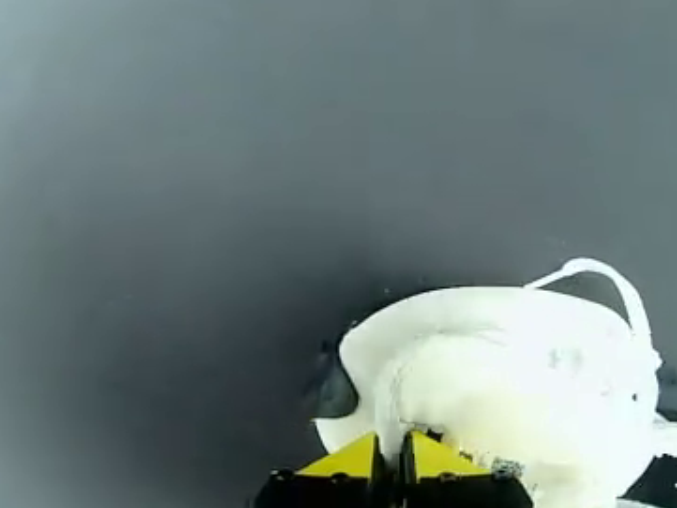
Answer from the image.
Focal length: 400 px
Would you say pixel (571, 160) or the tongue at (494, 385) is farther from the camera? Tell me briefly.
Farther: pixel (571, 160)
Next, the distance between the tongue at (494, 385) and pixel (387, 210). Answer in centimetres. Tell me briefly.
That's roughly 8.9 cm.
Estimate how far from the lens pixel (263, 165) is. Answer in centimetres. Tell me briefly.
Approximately 17.4 cm.
